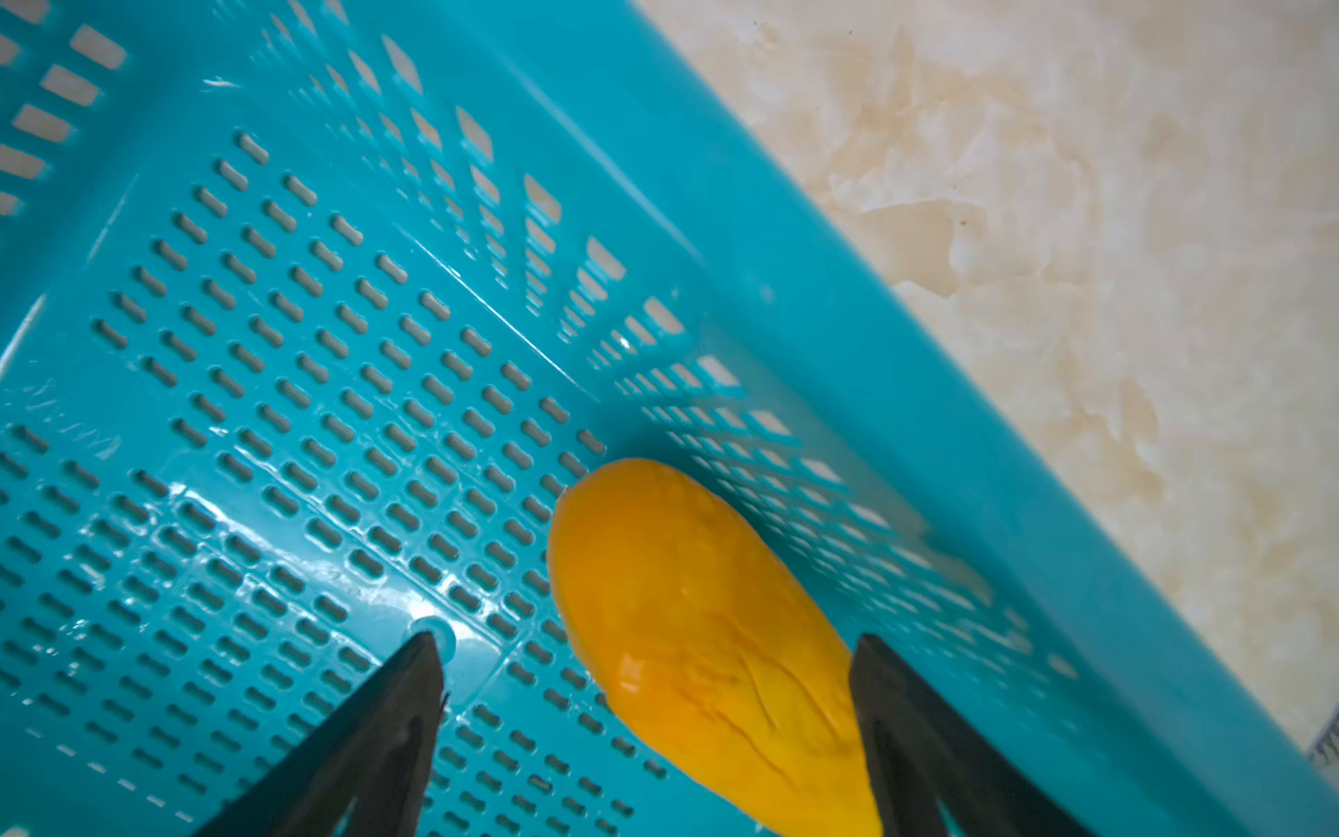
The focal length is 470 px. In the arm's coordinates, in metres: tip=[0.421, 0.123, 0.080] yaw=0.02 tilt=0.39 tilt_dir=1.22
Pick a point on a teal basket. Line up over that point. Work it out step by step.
Teal basket: pixel (290, 326)
Going straight down, the gripper lands at: (650, 638)
Error right in the picture ≈ -0.098 m
Error up in the picture ≈ 0.065 m
Picture right, in the arm's axes = (cos(yaw), sin(yaw)) = (cos(0.02), sin(0.02)) = (1.000, 0.020)
Picture up, in the arm's axes = (-sin(yaw), cos(yaw)) = (-0.020, 1.000)
Move = error right × picture right + error up × picture up = -0.098 × (1.000, 0.020) + 0.065 × (-0.020, 1.000) = (-0.099, 0.063) m
Target = tip + move = (0.421, 0.123) + (-0.099, 0.063) = (0.322, 0.186) m
Length of the move = √((-0.099)² + 0.063²) = 0.117 m
Lined up before moving (within 0.02 m)? 0.117 ≥ 0.02, so no
